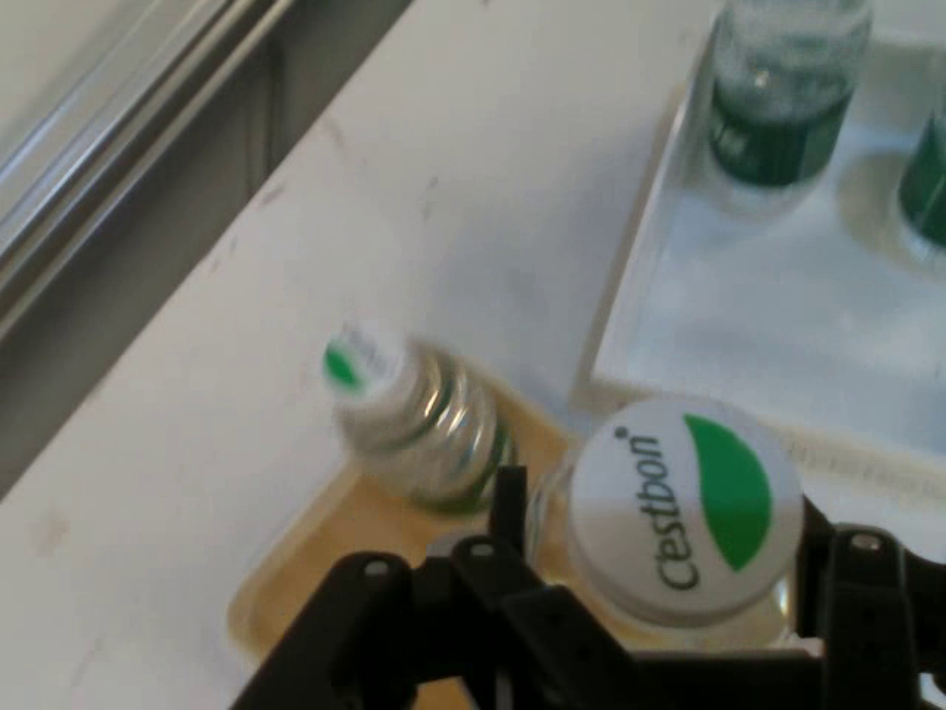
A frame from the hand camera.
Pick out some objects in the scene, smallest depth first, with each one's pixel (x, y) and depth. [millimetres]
- white tray: [813, 320], 451 mm
- wooden tray: [354, 514], 466 mm

